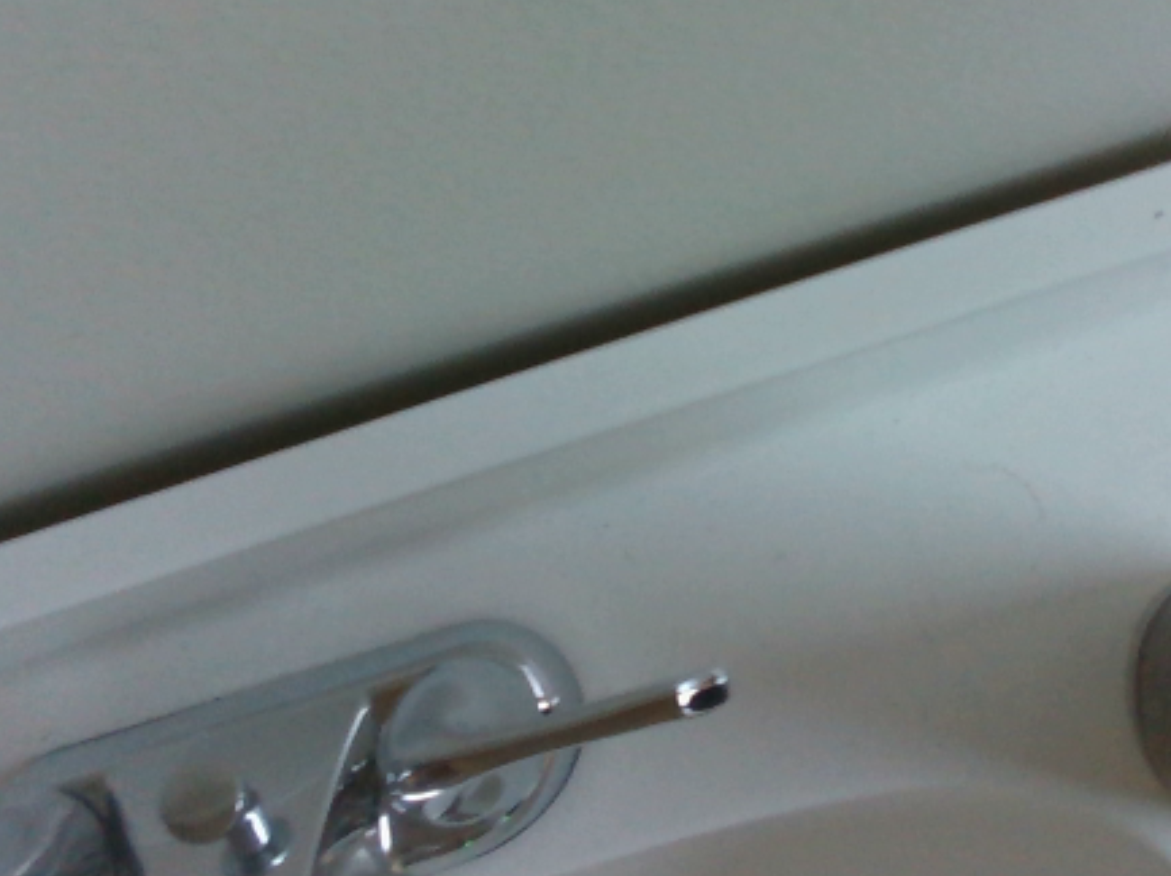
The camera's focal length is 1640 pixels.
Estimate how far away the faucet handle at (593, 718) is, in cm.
32.6
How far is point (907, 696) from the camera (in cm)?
36.4
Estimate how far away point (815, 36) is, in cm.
23.3
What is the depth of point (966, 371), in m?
0.369
